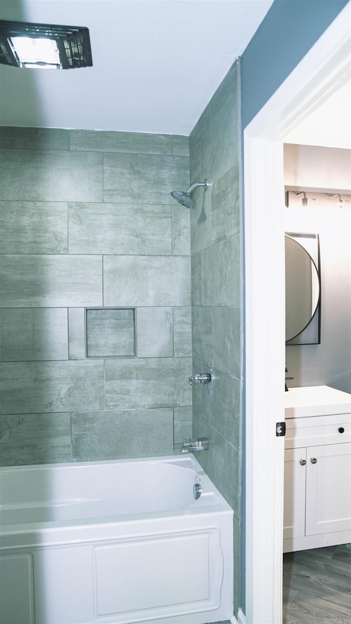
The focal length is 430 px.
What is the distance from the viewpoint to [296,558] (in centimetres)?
248

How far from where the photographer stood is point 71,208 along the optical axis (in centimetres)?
268

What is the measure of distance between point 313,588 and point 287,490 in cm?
48

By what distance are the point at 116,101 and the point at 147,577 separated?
237cm

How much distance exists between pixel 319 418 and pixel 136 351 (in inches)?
46.9

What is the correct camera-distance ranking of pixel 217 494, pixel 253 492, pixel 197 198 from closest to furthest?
pixel 253 492 → pixel 217 494 → pixel 197 198

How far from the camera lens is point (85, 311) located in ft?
8.95

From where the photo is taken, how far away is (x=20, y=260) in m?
2.63

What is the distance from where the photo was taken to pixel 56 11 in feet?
5.14

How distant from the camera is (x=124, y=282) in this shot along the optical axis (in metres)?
2.74

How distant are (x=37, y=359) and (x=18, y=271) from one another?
0.56m

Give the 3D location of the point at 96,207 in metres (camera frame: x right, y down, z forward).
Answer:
(-0.50, -0.66, 2.71)

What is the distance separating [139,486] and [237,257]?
165cm

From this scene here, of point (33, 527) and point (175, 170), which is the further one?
point (175, 170)

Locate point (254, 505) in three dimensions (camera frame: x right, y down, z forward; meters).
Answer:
(0.32, 0.80, 1.76)

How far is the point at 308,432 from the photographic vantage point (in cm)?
244

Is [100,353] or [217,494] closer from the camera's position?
[217,494]

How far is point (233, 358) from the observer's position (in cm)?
196

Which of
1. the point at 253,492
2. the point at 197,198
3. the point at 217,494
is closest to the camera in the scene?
the point at 253,492

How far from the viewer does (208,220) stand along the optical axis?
235cm

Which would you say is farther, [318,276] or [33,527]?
[318,276]

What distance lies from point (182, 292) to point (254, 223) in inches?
45.1

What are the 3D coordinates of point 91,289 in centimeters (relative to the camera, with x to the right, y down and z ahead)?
(-53, -14, 270)
